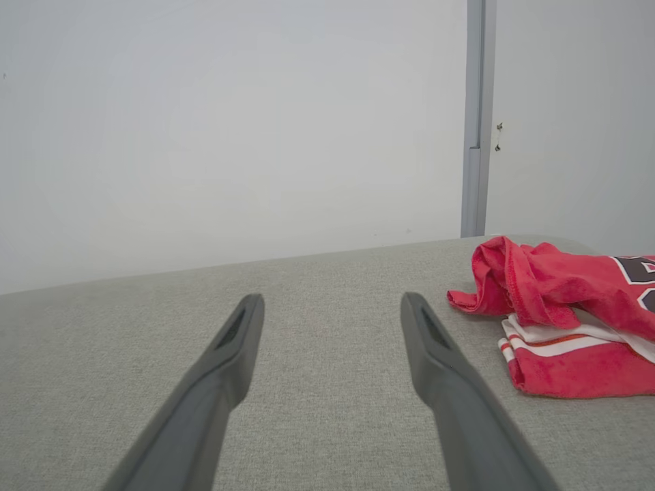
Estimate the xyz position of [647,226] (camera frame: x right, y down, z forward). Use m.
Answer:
(0.714, -0.043, 0.739)

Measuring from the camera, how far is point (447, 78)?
58.6 cm

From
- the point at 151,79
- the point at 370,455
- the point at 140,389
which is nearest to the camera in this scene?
the point at 370,455

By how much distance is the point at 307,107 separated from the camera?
60.1cm

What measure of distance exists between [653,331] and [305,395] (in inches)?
9.84

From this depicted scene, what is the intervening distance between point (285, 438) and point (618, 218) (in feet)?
2.828

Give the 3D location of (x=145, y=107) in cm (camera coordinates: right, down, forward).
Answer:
(-31.7, -24.0, 59.9)

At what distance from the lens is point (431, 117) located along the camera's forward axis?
1.991 ft

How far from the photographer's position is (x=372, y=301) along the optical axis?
0.353 metres

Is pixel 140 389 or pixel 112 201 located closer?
pixel 140 389

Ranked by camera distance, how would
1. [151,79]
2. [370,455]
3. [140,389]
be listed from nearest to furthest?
[370,455], [140,389], [151,79]

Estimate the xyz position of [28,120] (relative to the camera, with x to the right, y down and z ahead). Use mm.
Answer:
(-540, -227, 605)

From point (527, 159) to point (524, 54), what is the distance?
18.9 centimetres

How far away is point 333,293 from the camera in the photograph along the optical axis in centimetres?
37.6

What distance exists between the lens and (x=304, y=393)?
0.251 m

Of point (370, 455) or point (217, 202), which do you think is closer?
point (370, 455)

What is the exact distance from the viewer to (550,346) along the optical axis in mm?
247

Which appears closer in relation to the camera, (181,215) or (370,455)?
(370,455)

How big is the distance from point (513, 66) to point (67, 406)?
2.669 ft

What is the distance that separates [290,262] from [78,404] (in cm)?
28.5

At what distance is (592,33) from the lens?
0.616m

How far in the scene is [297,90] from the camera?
59.2 centimetres

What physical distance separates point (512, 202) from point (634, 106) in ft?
0.924
